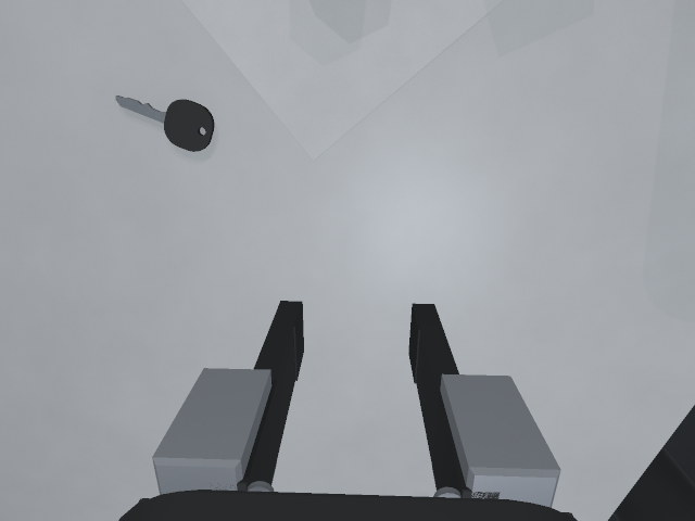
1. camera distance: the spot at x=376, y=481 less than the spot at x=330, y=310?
no
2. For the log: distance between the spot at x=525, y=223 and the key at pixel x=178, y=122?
186 millimeters
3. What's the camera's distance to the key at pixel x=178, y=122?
212 millimeters
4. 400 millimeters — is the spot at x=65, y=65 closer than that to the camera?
yes
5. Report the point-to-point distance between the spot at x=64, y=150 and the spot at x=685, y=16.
305 millimeters
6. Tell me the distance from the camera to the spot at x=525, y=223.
225 millimeters
